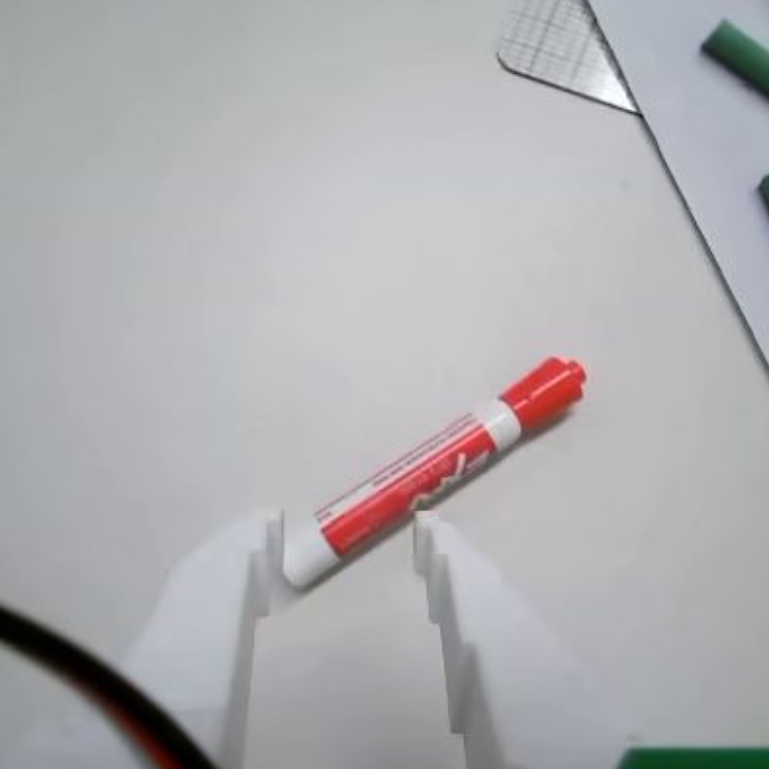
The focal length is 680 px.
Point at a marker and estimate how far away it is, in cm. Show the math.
Position in the image: (474, 439)
Edges: (417, 447), (445, 489)
Apparent size = √((445 - 417)² + (489 - 447)²) = 50 px
Physical size ≈ 1.7 cm
Distance from the camera = focal length × physical size / apparent size = 680 × 1.7 / 50 = 23.1 cm
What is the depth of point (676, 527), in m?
0.234
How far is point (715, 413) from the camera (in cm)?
23.4
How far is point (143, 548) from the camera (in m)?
0.237
